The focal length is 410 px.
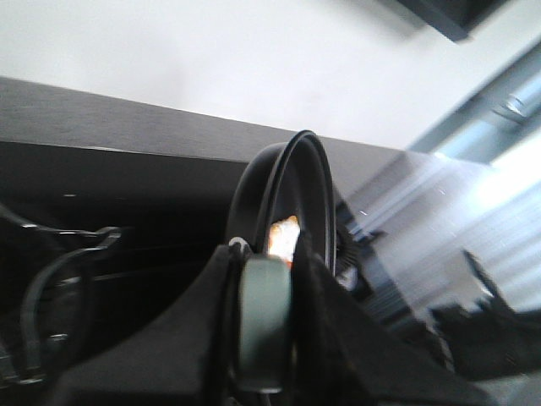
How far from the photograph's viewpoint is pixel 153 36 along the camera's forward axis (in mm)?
513

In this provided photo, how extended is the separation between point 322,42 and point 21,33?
407 millimetres

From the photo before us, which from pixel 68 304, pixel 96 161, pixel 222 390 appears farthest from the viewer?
pixel 96 161

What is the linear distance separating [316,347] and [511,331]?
0.356m

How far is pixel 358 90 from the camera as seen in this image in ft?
2.664

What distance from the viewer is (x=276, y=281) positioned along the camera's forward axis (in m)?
0.103

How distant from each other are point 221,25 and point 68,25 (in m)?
0.181

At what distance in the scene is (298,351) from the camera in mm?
96

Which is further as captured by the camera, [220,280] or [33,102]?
[33,102]

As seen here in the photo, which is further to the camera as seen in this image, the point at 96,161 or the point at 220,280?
the point at 96,161

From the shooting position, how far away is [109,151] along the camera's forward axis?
1.655ft

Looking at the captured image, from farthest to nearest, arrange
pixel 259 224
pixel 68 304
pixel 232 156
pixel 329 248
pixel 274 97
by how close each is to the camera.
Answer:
pixel 274 97, pixel 232 156, pixel 68 304, pixel 329 248, pixel 259 224

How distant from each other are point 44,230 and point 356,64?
57.8 centimetres

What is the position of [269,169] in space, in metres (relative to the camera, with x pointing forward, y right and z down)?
(0.181, -0.001, -0.006)

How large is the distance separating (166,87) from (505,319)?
1.627ft

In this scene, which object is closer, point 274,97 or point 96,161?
point 96,161

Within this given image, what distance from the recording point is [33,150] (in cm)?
44.2

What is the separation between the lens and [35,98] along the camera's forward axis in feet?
1.606

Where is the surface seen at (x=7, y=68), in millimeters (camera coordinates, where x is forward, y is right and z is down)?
(471, -298, -131)

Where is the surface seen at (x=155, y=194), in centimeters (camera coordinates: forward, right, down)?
(50.5, -14.1, 1.2)

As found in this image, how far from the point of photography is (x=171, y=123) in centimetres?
61.9

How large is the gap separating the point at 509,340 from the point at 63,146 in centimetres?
48.3

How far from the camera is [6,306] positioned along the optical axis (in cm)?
28.6
